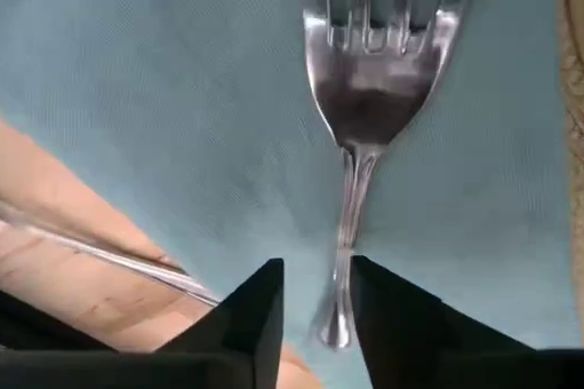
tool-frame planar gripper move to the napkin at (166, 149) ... 44 mm left, 35 mm up.
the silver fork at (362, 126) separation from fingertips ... 45 mm.
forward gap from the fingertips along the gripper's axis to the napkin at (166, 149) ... 11 mm.
